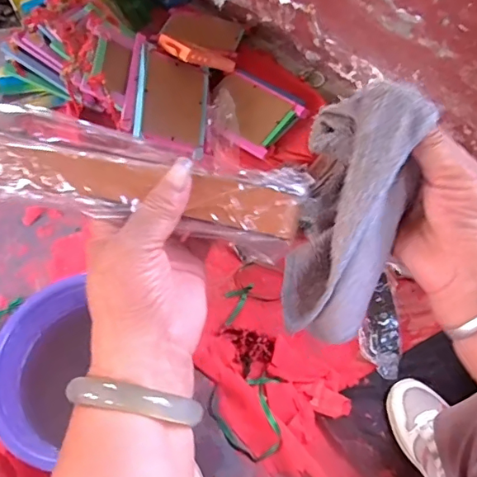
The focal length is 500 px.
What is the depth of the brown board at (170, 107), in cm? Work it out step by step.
Opposite edges: (144, 45), (200, 155)
Real span ≈ 26.5 cm
Span in pixels = √((200 − 144)² + (155 − 45)²) = 123 px
Distance = focal length × real span / span in pixels = 500 × 26.5 / 123 = 107.7 cm
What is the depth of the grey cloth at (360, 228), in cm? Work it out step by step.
Opposite edges: (395, 81), (313, 336)
Real span ≈ 16.4 cm
Span in pixels = √((395 − 313)² + (336 − 81)²) = 268 px
Distance = focal length × real span / span in pixels = 500 × 16.4 / 268 = 30.6 cm
